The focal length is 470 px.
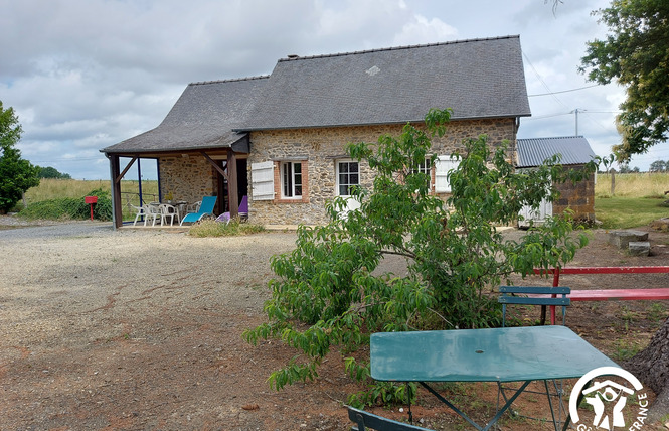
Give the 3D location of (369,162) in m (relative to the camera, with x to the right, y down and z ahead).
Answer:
(0.29, -0.44, 3.92)

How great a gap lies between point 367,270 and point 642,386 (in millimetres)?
1873

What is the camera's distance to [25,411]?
302cm

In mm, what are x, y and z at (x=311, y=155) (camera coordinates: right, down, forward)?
(-654, -1691, 13273)

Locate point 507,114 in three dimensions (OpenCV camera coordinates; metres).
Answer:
(4.07, -2.38, 11.06)

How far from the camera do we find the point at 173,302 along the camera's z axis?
223 inches

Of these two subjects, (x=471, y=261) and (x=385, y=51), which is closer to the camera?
(x=471, y=261)

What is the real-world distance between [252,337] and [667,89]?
35.4ft

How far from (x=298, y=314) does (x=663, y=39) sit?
9651 millimetres

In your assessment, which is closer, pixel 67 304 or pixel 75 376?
pixel 75 376

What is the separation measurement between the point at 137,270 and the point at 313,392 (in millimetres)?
5549

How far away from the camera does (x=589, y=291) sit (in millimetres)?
4051

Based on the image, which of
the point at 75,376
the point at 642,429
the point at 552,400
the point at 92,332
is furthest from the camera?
the point at 92,332

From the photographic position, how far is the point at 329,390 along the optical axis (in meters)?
3.23

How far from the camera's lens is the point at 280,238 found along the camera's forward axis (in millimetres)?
11578

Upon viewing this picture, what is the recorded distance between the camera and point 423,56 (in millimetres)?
14312

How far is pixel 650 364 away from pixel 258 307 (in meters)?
3.70

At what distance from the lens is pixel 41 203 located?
19891mm

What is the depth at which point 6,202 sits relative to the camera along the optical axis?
20.2 metres

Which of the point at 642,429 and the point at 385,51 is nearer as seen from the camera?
the point at 642,429

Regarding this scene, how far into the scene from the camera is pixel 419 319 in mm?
4133

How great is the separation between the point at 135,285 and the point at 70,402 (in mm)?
3694

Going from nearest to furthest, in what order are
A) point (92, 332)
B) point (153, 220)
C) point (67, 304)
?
point (92, 332)
point (67, 304)
point (153, 220)
